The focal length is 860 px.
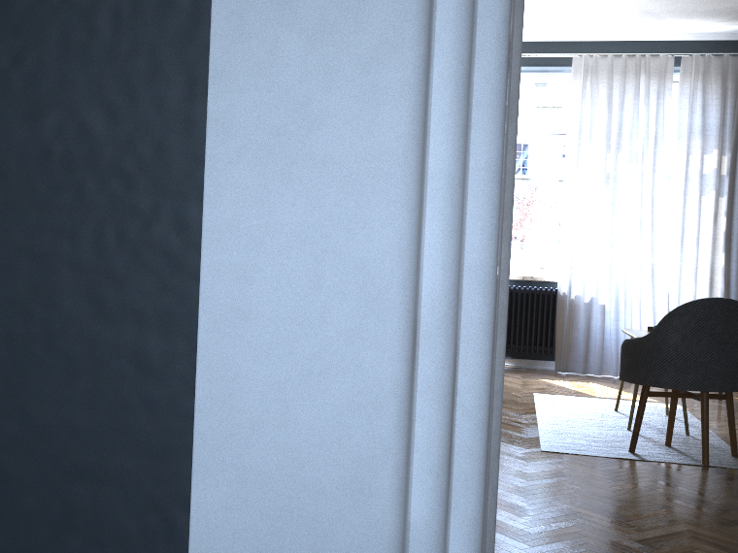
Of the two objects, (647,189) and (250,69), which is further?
(647,189)

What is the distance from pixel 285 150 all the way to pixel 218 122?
27 mm

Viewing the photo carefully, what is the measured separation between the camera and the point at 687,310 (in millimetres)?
4148

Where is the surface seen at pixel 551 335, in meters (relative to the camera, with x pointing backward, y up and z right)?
(-7.84, -0.53, 1.64)

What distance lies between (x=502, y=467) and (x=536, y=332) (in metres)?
4.06

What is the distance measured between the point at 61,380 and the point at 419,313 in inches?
6.1

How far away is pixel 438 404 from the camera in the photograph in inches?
12.2

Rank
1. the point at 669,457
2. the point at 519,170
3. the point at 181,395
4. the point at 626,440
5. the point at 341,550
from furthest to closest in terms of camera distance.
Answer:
the point at 519,170
the point at 626,440
the point at 669,457
the point at 181,395
the point at 341,550

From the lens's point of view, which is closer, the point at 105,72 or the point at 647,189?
the point at 105,72

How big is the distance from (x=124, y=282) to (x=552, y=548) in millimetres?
2701

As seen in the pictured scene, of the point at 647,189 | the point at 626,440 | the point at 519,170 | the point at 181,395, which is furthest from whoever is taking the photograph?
the point at 519,170

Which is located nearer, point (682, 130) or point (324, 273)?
point (324, 273)

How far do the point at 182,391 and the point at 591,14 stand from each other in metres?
7.37

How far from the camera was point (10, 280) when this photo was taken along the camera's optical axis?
1.17 ft

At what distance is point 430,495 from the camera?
1.02ft

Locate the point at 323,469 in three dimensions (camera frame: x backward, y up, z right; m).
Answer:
(-0.30, -0.07, -0.02)

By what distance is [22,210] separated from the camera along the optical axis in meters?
0.35

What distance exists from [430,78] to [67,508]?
23cm

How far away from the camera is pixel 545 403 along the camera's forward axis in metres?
5.84

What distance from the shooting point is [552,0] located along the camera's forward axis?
268 inches

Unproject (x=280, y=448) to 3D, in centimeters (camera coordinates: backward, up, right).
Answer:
(-31, -6, -3)

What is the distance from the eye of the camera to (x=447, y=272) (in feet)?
1.02

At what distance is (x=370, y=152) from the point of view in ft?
0.98
